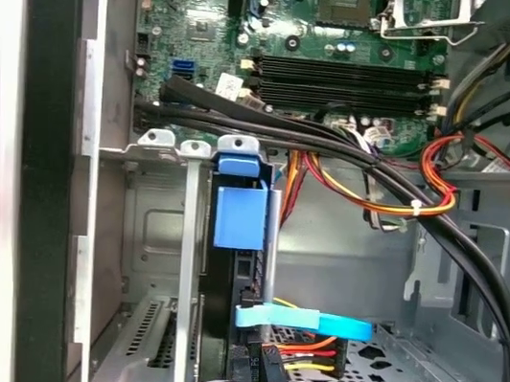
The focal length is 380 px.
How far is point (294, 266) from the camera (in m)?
0.328
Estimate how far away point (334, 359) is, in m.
0.177
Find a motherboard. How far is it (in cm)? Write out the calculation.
Position in the image: (292, 44)
Edges: (139, 7), (441, 76)
Span in pixels = √((441 − 139)² + (76 − 7)²) = 310 px
Real span ≈ 23.9 cm
Depth = focal length × real span ÷ span in pixels = 380 × 23.9 ÷ 310 = 29.3 cm
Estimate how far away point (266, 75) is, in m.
0.288
